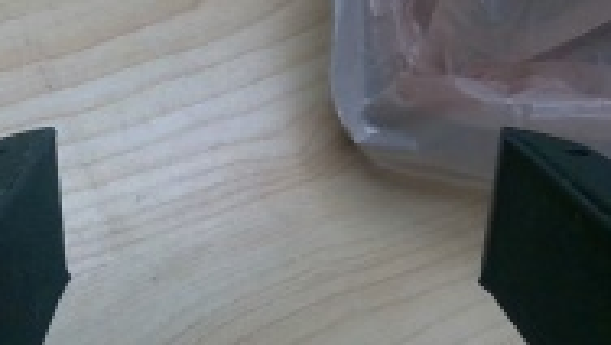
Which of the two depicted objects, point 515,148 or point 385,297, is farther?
point 385,297

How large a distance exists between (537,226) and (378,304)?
9.2cm

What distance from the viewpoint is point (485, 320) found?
192 mm

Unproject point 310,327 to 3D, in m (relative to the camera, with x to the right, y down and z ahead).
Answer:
(0.001, 0.038, 0.177)

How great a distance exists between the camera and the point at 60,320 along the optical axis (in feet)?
0.53

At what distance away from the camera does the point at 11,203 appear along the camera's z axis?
0.08 meters

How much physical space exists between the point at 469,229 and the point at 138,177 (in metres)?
0.09

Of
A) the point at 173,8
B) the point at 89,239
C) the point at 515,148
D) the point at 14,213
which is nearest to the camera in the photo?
the point at 14,213

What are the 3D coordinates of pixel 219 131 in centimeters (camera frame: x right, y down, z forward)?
(-2.5, -1.2, 20.2)

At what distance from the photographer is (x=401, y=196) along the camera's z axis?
20.7cm

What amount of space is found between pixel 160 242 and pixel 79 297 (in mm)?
25

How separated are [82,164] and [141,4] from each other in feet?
0.21

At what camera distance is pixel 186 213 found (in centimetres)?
18.5

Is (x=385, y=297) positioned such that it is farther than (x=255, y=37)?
No

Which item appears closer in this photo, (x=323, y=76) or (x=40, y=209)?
(x=40, y=209)

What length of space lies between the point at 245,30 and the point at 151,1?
0.104 ft

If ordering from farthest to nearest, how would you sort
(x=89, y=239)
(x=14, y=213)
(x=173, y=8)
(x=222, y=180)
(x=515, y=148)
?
(x=173, y=8)
(x=222, y=180)
(x=89, y=239)
(x=515, y=148)
(x=14, y=213)

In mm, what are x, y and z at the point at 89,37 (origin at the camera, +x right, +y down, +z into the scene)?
(-66, -41, 208)

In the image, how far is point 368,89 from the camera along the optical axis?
19.8cm

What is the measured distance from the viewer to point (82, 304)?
164 mm

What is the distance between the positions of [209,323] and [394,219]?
0.203ft

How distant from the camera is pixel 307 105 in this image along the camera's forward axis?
0.21 m

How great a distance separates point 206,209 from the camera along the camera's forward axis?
18.7 centimetres
